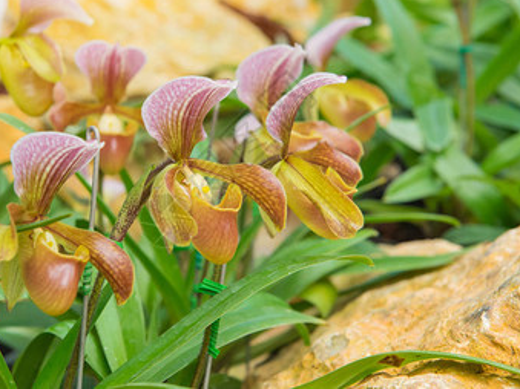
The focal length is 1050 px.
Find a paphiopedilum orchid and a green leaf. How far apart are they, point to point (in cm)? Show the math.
Paphiopedilum orchid: pixel (189, 173), depth ≈ 45.0 cm
Green leaf: pixel (236, 330), depth ≈ 54.0 cm
Offset in the image plane ≈ 8.4 cm
Depth offset = 54.0 - 45.0 = 9.0 cm
Straight-line distance = sqrt(offset in the image plane^2 + depth offset^2) = sqrt(8.4^2 + 9.0^2) = 12.3 cm
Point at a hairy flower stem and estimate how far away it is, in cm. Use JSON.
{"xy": [467, 63], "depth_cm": 82.4}
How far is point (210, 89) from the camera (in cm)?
43.4
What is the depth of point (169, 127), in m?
0.44
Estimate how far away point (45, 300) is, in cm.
42.5
